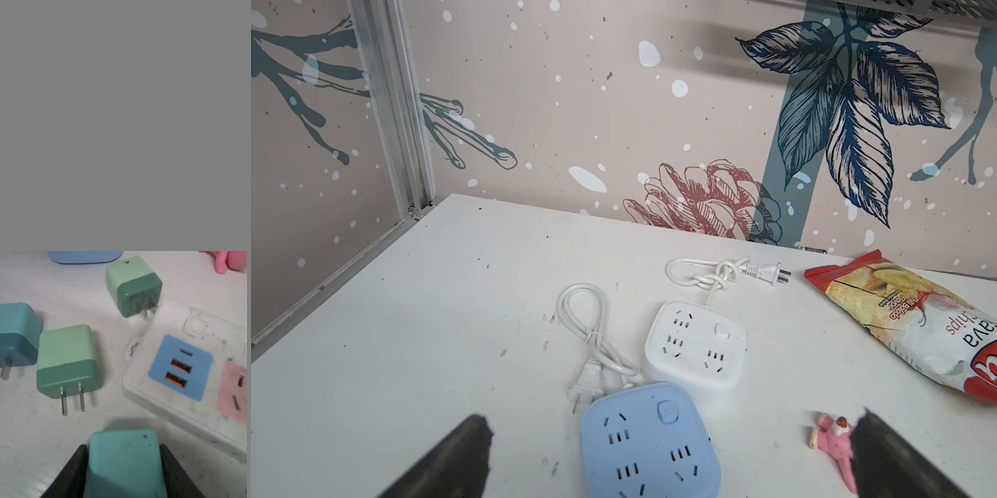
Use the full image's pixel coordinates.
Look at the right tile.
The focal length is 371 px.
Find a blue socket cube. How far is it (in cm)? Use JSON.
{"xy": [649, 463], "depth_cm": 27.5}
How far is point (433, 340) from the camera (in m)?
0.37
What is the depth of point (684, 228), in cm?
63.3
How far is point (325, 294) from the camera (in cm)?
45.6
